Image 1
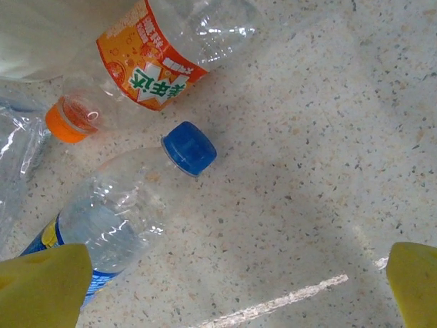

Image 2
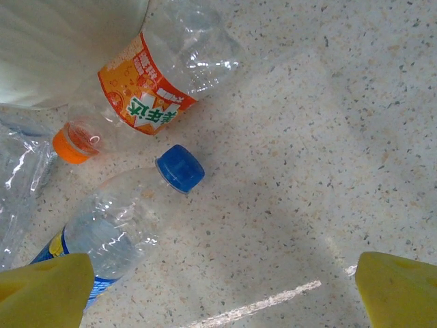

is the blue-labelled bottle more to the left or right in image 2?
left
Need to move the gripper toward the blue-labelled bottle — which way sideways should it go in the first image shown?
left
